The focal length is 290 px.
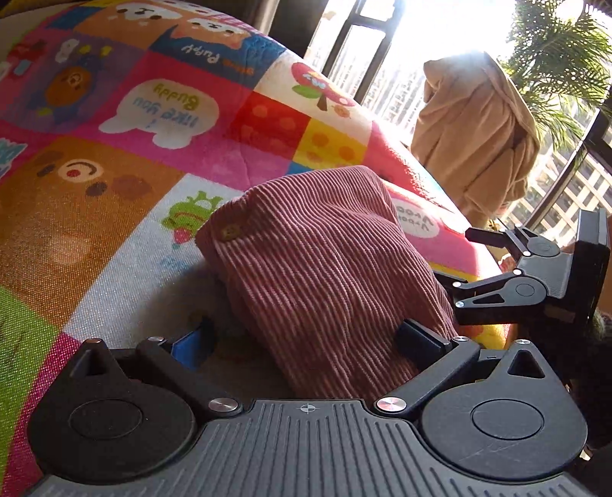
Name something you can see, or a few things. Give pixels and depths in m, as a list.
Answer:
- colourful cartoon-print blanket (160, 114): 0.322 m
- beige robe (477, 141): 0.762 m
- pink ribbed corduroy garment (325, 260): 0.146 m

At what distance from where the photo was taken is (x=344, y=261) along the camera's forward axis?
5.94 inches

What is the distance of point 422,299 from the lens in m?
0.150

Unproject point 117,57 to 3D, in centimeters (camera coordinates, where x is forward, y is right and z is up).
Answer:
(29.4, -29.5, 30.7)

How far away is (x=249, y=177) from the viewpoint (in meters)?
0.305

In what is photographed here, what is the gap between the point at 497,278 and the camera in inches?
8.30

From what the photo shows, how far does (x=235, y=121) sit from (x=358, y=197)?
0.854 feet

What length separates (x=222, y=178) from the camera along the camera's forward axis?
0.285 metres

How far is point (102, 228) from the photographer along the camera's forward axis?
17.7 centimetres

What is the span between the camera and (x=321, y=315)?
135mm

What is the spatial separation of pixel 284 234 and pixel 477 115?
909 millimetres

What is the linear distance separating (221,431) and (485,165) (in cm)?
104.8

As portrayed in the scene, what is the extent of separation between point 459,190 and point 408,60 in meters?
1.966

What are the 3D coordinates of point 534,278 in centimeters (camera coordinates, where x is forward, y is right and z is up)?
(19.4, 20.3, -2.3)

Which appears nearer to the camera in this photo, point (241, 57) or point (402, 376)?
point (402, 376)

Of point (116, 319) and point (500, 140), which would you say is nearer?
point (116, 319)

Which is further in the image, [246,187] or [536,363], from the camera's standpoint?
[246,187]

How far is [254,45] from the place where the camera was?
39.9cm
